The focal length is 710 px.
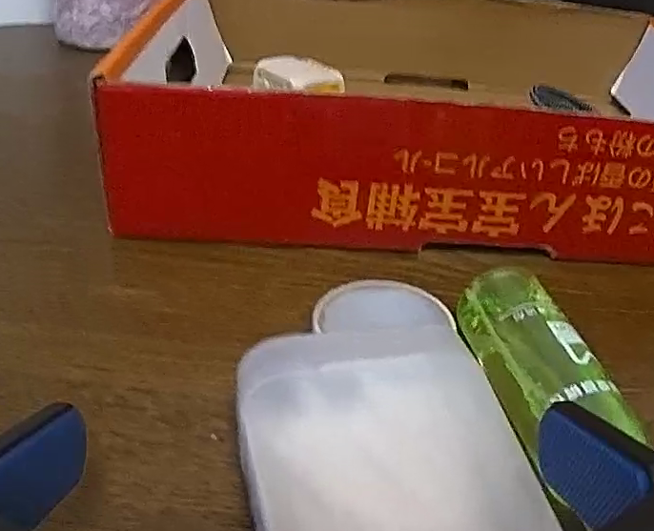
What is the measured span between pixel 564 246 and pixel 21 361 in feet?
0.729

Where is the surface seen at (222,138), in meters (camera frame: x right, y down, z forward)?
(-0.040, -0.048, 0.266)

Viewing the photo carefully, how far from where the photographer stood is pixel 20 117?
16.02 inches

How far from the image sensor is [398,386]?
177 millimetres

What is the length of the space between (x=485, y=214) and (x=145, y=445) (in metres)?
0.163

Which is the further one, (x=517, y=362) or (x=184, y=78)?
(x=184, y=78)

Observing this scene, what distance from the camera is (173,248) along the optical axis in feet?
0.960

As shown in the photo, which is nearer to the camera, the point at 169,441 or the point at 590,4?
the point at 169,441

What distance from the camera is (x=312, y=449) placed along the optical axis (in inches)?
6.30

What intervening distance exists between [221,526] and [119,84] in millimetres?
165

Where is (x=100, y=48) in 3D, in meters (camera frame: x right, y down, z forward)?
(-0.177, -0.169, 0.518)

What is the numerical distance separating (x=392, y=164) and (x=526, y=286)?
74mm

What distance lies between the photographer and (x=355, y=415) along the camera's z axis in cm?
16.9

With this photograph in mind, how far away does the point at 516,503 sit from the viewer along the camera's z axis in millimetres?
153

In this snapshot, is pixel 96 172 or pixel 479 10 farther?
pixel 479 10

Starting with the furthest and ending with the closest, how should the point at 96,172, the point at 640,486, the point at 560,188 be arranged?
1. the point at 96,172
2. the point at 560,188
3. the point at 640,486

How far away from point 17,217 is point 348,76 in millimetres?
260

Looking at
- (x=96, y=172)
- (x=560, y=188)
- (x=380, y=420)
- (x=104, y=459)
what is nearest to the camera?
(x=380, y=420)

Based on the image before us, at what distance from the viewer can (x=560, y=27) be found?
459mm

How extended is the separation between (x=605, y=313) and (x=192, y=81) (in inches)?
9.90

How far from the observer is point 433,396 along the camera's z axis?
17.6 cm

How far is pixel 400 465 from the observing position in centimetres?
15.8

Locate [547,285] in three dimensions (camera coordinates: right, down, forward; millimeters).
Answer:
(91, 9, 285)
